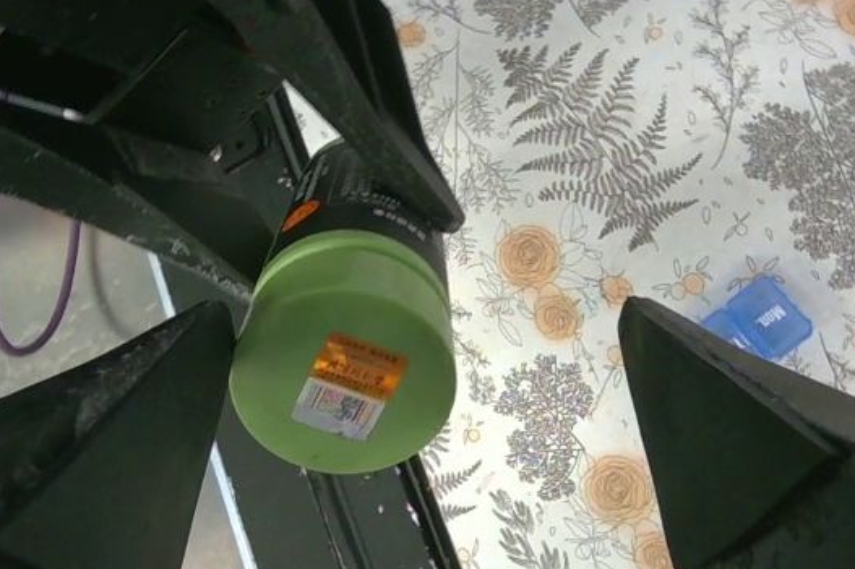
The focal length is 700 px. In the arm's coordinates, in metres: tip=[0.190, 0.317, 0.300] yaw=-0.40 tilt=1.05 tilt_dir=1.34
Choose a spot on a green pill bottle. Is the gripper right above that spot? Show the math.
Green pill bottle: pixel (344, 363)
Going straight down, the gripper lands at: (426, 311)
Gap right in the image ≈ -0.017 m
Gap up in the image ≈ -0.011 m
Image right, in the arm's axes = (cos(yaw), sin(yaw)) = (cos(-0.40), sin(-0.40)) = (0.921, -0.389)
Image up, in the arm's axes = (-sin(yaw), cos(yaw)) = (0.389, 0.921)
Move = gap right × image right + gap up × image up = -0.017 × (0.921, -0.389) + (-0.011) × (0.389, 0.921) = (-0.020, -0.004) m
New position = tip + move = (0.190, 0.317) + (-0.020, -0.004) = (0.170, 0.313) m
Length of the move = √((-0.020)² + (-0.004)²) = 0.02040 m
Lined up (within 0.02 m)? 0.02040 ≥ 0.02, so no
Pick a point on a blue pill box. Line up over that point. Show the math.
Blue pill box: pixel (760, 321)
Going straight down, the gripper lands at: (426, 311)
Gap right in the image ≈ 0.100 m
Gap up in the image ≈ -0.001 m
Image right, in the arm's axes = (cos(yaw), sin(yaw)) = (cos(-0.40), sin(-0.40)) = (0.921, -0.389)
Image up, in the arm's axes = (-sin(yaw), cos(yaw)) = (0.389, 0.921)
Move = gap right × image right + gap up × image up = 0.100 × (0.921, -0.389) + (-0.001) × (0.389, 0.921) = (0.092, -0.040) m
New position = tip + move = (0.190, 0.317) + (0.092, -0.040) = (0.282, 0.277) m
Length of the move = √(0.092² + (-0.040)²) = 0.100 m
Lined up already (within 0.02 m)? 0.100 ≥ 0.02, so no
